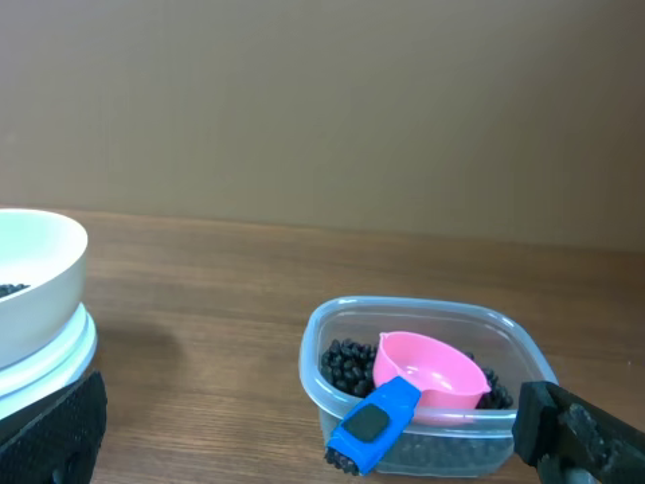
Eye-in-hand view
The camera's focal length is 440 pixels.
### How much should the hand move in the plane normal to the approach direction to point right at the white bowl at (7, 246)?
Left: 0.270 m / down: 0.088 m

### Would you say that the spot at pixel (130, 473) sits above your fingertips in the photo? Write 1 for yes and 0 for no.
0

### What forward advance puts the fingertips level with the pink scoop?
0.182 m

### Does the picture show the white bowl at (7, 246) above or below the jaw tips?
Above

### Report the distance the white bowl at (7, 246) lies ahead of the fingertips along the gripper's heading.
0.264 m

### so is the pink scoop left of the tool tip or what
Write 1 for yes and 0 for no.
0

